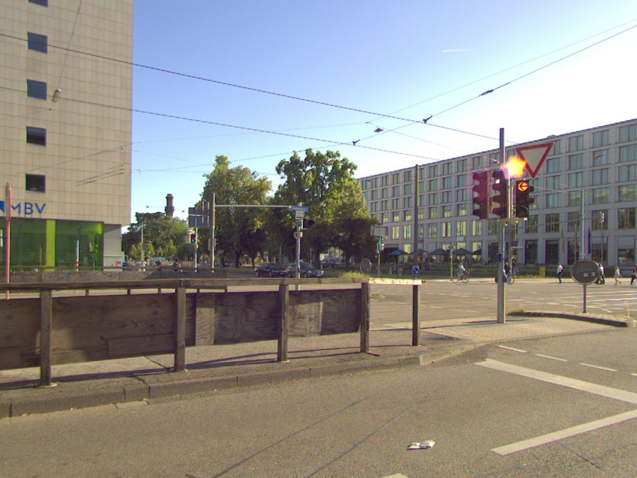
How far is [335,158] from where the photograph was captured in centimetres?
6702

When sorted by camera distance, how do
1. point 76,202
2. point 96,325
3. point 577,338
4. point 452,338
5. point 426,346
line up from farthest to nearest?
point 76,202
point 577,338
point 452,338
point 426,346
point 96,325

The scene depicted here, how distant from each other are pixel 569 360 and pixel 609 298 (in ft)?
47.7

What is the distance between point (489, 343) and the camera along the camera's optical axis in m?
8.77

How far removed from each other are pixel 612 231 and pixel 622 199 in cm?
487

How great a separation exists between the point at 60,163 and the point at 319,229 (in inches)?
1329

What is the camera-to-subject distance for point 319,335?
855cm

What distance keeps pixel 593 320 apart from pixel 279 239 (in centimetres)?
6166

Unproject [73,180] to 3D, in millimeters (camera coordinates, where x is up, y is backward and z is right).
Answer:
(4306, -35870, -18629)

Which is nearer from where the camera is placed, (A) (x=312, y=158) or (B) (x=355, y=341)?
(B) (x=355, y=341)

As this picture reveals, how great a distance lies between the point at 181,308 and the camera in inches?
222

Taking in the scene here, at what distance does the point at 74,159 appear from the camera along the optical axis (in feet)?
118

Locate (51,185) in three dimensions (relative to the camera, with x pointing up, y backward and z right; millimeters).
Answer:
(3868, -34971, -19854)

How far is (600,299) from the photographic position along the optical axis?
1943 cm

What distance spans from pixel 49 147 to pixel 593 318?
35.9 meters

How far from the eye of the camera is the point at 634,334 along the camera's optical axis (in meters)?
10.2

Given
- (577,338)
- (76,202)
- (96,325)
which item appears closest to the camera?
(96,325)

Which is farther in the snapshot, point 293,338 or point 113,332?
point 293,338

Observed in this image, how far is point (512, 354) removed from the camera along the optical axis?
795cm

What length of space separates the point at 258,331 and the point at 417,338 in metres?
3.43

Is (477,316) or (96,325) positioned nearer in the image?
(96,325)

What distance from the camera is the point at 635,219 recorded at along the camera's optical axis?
254ft

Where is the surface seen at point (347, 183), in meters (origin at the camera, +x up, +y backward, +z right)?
(6.39, -59.74, 3.39)
